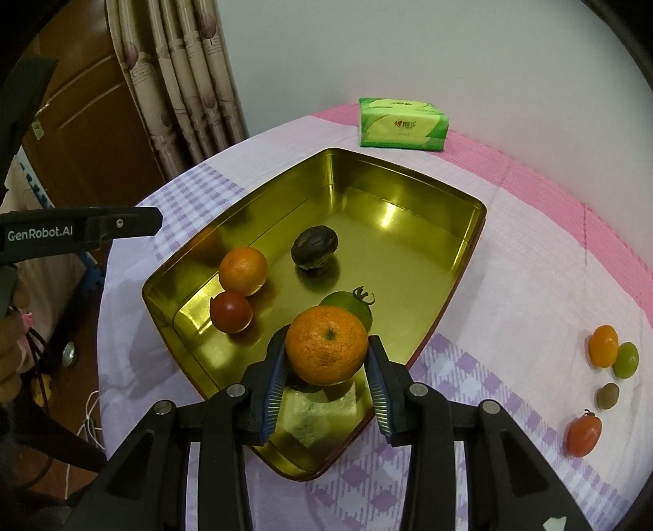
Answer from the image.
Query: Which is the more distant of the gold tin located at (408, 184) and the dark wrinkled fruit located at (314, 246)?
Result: gold tin
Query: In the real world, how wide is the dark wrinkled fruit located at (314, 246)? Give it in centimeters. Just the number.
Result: 4.0
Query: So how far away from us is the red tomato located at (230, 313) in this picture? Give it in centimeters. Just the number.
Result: 16.4
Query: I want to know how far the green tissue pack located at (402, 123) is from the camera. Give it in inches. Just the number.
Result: 11.9
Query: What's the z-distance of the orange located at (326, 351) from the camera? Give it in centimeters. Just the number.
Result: 10.0
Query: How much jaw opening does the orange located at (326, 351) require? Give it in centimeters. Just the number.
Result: 3.7
